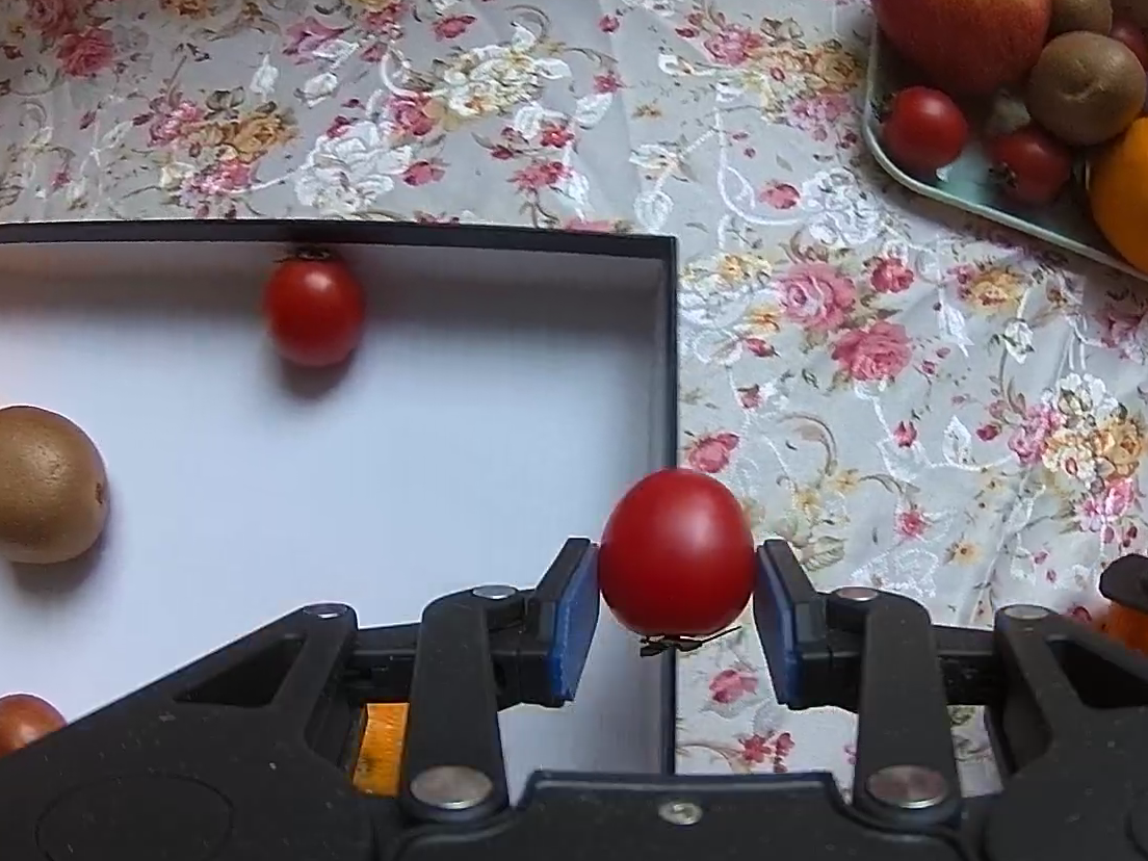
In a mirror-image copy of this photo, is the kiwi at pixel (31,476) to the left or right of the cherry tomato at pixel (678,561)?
Right.

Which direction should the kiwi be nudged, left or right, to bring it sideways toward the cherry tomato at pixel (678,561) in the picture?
Right.

